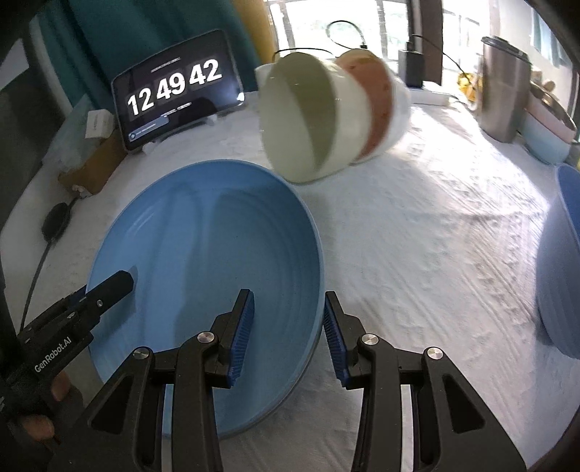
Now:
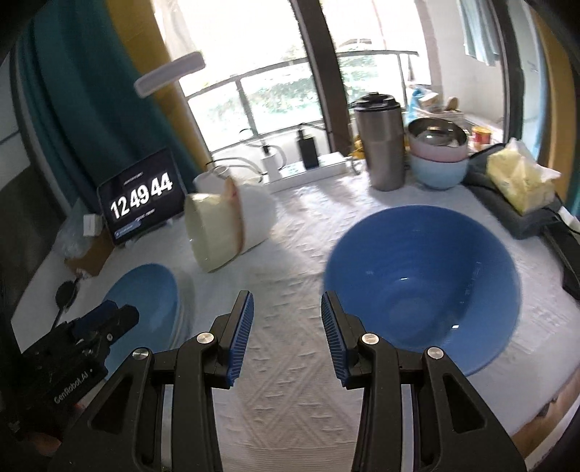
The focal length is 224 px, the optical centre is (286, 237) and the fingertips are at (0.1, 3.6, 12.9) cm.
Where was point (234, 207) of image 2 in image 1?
[367, 88]
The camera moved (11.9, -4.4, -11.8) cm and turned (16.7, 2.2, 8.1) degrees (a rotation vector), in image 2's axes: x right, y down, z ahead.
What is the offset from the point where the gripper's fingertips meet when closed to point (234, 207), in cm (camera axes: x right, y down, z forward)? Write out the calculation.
Same point in image 1: (367, 88)
Lens distortion: too large to triangulate
Depth by eye ~ 29.2 cm
Right of the camera ~ -7.0 cm
Down from the camera ~ -4.0 cm
Offset = (right, down, depth) - fingertips = (-7.0, -4.0, 29.2) - (0.1, 3.6, 12.9) = (-7.1, -7.6, 16.3) cm
If I closed now, would that point be between the fingertips? no
